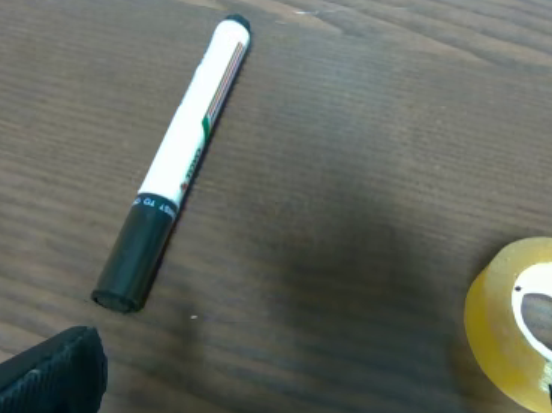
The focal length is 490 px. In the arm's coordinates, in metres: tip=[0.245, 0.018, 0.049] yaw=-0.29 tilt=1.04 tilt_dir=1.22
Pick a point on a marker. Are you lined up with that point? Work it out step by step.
Marker: pixel (124, 282)
Spot straight below the gripper: (301, 410)
Gap right in the image ≈ -0.059 m
Gap up in the image ≈ 0.036 m
Image right, in the arm's axes = (cos(yaw), sin(yaw)) = (cos(-0.29), sin(-0.29)) = (0.958, -0.286)
Image up, in the arm's axes = (-sin(yaw), cos(yaw)) = (0.286, 0.958)
Move = gap right * image right + gap up * image up = -0.059 * (0.958, -0.286) + 0.036 * (0.286, 0.958) = (-0.046, 0.051) m
New position = tip + move = (0.245, 0.018) + (-0.046, 0.051) = (0.199, 0.069) m
Distance to move = sqrt((-0.046)^2 + 0.051^2) = 0.069 m
Lined up (within 0.02 m)? 0.069 >= 0.02, so no
